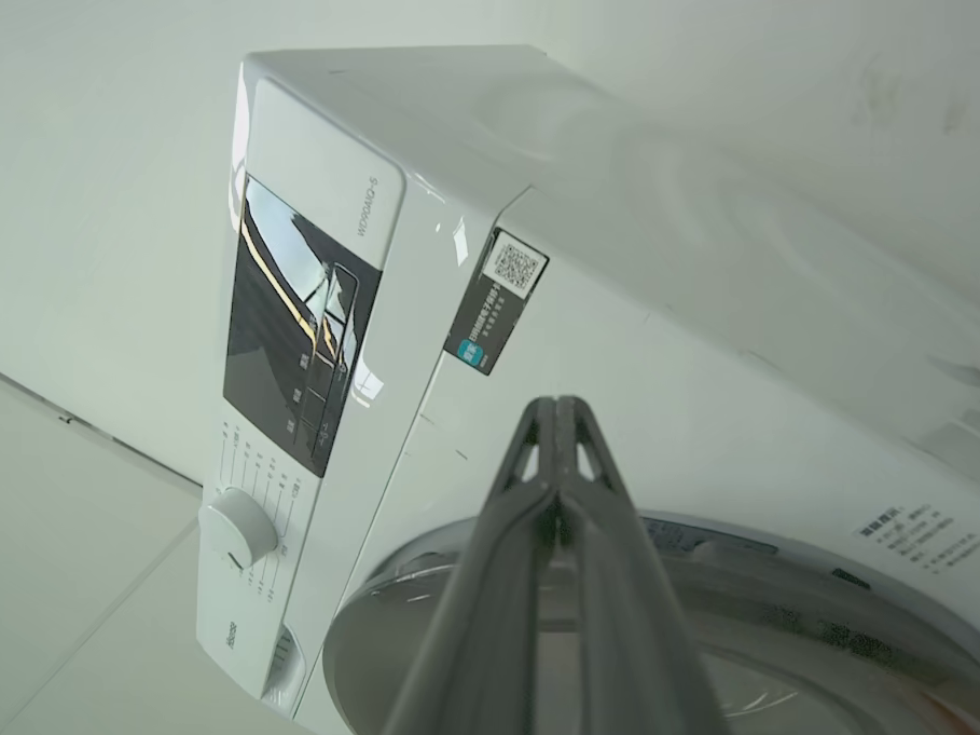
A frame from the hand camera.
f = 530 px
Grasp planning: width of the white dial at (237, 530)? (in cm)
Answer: Approx. 5.3 centimeters
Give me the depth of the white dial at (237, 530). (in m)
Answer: Approx. 0.371 meters
